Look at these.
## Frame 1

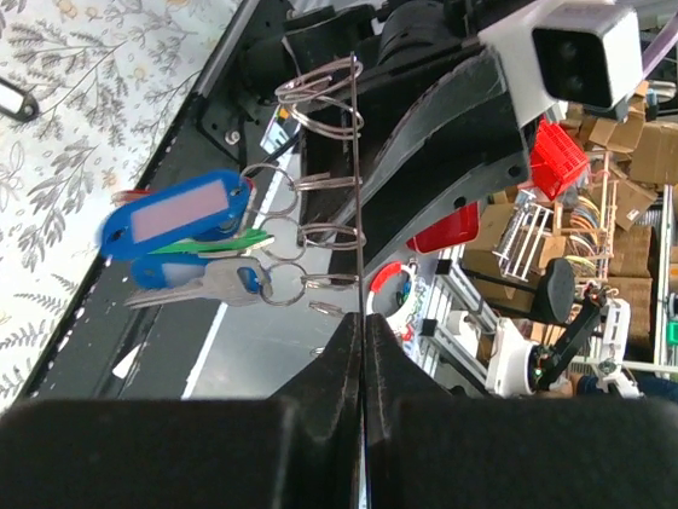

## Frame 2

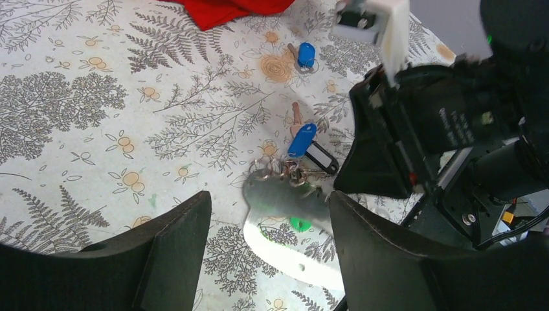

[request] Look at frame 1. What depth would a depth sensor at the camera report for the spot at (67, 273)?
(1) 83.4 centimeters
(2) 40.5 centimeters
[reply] 2
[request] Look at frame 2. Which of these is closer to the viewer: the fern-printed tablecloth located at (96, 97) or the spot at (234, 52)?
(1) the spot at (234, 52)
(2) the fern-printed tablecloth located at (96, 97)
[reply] 2
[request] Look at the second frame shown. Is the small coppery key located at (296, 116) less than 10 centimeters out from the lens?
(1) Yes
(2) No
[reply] 2
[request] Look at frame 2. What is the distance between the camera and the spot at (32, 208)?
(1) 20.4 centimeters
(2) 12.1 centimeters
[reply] 1
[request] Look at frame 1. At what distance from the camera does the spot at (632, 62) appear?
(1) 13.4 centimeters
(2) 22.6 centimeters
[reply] 2
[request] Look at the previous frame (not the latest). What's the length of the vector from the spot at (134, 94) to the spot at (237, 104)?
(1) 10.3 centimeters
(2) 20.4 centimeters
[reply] 1
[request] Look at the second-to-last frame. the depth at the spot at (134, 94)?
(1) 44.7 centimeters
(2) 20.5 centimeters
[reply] 1
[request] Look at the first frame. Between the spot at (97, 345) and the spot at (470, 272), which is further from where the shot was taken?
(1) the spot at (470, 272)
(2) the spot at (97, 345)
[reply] 1
